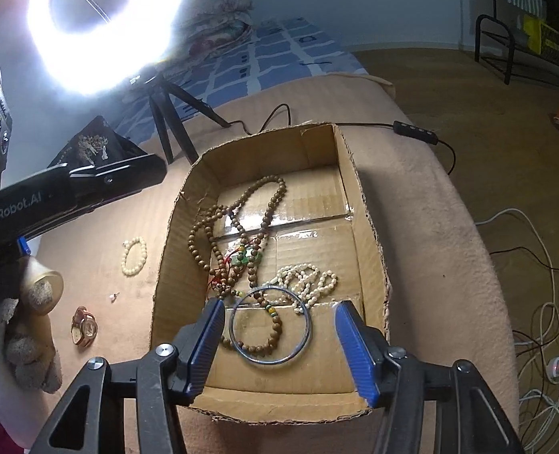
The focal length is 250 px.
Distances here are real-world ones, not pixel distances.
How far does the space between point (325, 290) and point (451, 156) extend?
29.44 inches

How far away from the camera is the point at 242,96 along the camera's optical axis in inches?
20.10

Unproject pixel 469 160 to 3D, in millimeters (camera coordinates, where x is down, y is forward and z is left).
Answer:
(-228, 617, -630)

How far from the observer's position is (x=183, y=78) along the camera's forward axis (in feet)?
2.653

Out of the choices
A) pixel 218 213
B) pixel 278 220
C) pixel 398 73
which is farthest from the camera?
pixel 398 73

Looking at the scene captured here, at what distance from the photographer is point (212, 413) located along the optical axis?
0.398 feet

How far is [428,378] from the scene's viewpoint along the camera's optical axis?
6.2 cm

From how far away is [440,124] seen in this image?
29.01 inches

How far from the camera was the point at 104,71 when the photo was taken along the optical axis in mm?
233

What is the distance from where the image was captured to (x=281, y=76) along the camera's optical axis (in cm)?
51.7

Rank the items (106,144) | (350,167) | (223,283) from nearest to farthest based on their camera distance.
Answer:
(350,167) → (223,283) → (106,144)

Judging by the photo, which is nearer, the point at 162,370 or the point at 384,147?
the point at 162,370

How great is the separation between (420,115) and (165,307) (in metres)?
1.031

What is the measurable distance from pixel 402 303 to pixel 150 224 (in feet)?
1.147

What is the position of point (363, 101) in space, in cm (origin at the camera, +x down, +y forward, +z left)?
(-21.4, 36.2, -14.2)

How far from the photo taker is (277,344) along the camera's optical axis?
195 millimetres

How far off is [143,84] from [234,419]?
1.322 ft

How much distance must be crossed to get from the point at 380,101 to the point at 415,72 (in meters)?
1.035

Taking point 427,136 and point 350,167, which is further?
point 427,136

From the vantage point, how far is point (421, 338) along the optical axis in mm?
168

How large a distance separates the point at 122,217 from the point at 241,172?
258 mm

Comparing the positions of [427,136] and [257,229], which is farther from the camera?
[427,136]

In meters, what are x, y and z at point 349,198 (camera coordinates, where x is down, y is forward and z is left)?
(-0.029, 0.239, -0.070)
